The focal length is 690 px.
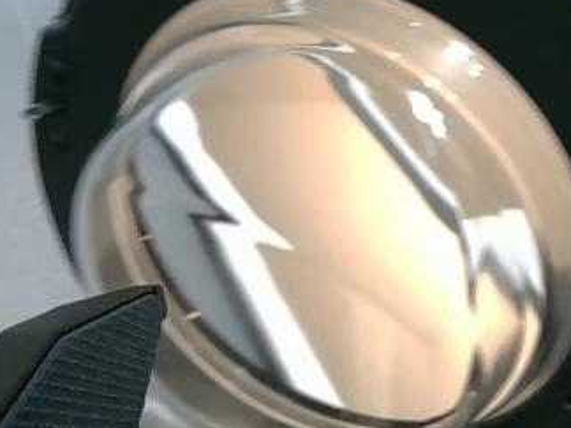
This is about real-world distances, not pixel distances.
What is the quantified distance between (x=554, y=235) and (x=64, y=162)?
312 millimetres

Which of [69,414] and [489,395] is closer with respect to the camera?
[69,414]

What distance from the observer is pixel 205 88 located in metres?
0.382

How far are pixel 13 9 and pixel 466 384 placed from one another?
1.160m

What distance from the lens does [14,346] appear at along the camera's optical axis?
0.085 m

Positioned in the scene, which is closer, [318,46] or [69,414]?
[69,414]

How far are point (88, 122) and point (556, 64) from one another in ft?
0.916

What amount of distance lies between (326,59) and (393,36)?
0.036 metres

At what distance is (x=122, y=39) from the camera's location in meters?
0.413

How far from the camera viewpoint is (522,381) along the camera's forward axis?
0.388 metres

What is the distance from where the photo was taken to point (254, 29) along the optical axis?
363 millimetres

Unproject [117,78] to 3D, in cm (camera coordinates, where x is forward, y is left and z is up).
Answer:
(42.5, 9.7, 7.9)

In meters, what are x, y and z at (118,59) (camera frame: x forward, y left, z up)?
(0.420, 0.095, 0.089)

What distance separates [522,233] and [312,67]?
13.6 cm

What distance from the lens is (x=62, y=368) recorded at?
8.3 cm

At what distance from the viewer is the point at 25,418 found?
0.075 meters

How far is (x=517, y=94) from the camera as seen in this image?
318 millimetres

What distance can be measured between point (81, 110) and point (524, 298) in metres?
0.285

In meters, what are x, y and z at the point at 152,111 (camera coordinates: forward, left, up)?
(0.397, 0.072, 0.056)

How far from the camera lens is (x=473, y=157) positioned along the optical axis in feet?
1.108
